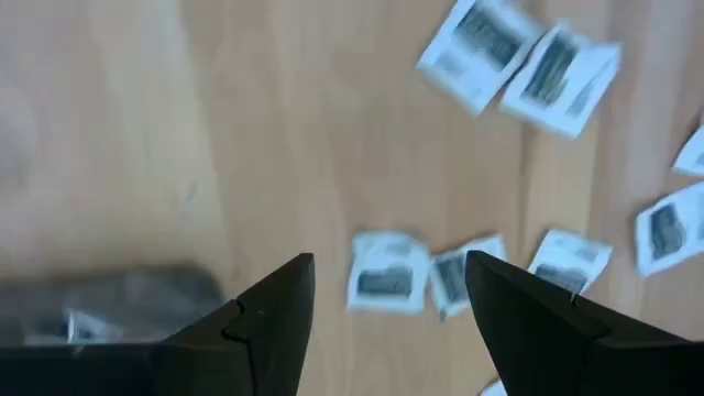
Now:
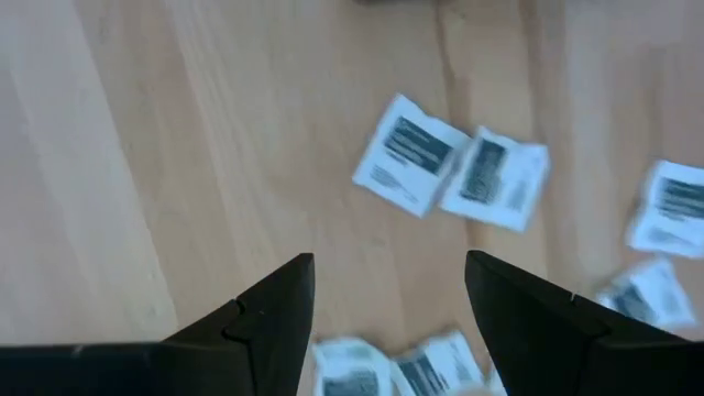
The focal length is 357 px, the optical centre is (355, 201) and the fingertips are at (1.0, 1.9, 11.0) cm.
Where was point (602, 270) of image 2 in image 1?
[646, 193]
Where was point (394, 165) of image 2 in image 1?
[464, 52]
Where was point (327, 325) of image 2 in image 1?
[370, 220]
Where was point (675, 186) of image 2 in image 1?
out of view
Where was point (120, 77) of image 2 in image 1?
out of view
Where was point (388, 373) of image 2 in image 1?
[425, 271]
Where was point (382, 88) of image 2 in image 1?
out of view
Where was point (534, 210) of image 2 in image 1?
[591, 118]
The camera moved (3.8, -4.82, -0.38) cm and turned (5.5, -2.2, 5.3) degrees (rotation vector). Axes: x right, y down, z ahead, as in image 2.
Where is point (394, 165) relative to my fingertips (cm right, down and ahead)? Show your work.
In image 1: (464, 52)
Lens distortion: small
Without the rotation = (464, 52) rotated by (-5.5, 2.2, -5.3) degrees = (463, 80)
Shift in y = 80 - 165 = -85 px
Pixels from centre = 80 - 201 = -121 px
Depth = (focal length * move down - pixels from centre * move ahead) / shift = (357 * (-4.82) - (-121) * (-0.38)) / (-85) = (-1720.74 - 45.98) / (-85) = -1766.72 / (-85) = 20.8 cm
Right of the camera = (x - centre x) * depth / focal length = (394 - 355) * 20.8 / 357 = 2.3 cm
Down from the camera = (y - centre y) * depth / focal length = (165 - 201) * 20.8 / 357 = -2.1 cm
From the fingertips = (right, down, depth) - fingertips = (2.3, -2.1, 20.8) - (1.0, 1.9, 11.0) = (1.3, -4.0, 9.8) cm
Would the fingertips close on that exact spot? no
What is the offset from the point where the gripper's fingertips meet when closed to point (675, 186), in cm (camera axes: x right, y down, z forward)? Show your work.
In image 1: out of view, so can't triangulate
Estimated depth ~ 21.1 cm
Right of the camera ~ 19.2 cm
Down from the camera ~ -0.9 cm
From the fingertips = (right, down, depth) - fingertips = (19.2, -0.9, 21.1) - (1.0, 1.9, 11.0) = (18.2, -2.8, 10.1) cm
Would the fingertips close on that exact spot? no
